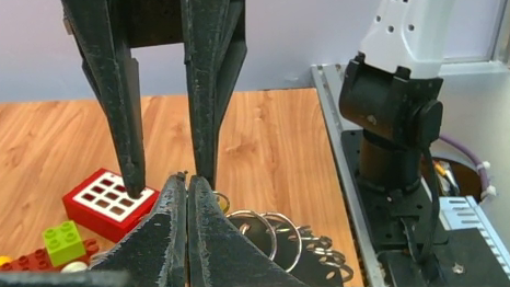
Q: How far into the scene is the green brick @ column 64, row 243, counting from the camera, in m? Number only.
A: 0.443
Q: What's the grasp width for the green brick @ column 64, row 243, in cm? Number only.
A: 3.2
